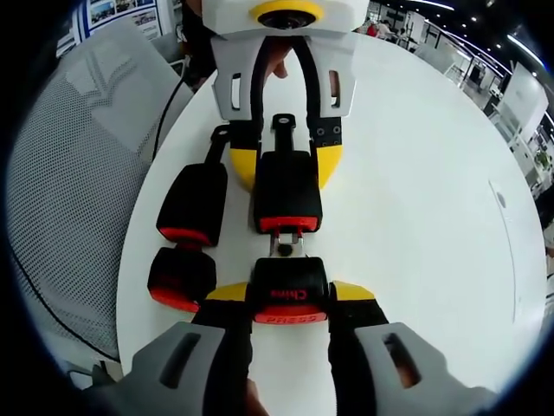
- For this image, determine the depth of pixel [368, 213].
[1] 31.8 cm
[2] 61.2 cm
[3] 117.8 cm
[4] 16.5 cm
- [4]
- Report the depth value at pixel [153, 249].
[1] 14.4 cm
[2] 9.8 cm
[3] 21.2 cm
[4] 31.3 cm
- [1]
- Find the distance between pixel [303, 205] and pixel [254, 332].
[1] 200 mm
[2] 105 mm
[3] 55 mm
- [2]
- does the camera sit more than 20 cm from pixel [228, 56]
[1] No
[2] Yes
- [1]
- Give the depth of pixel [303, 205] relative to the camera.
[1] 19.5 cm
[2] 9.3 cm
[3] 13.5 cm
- [3]
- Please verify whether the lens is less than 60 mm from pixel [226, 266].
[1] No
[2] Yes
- [1]
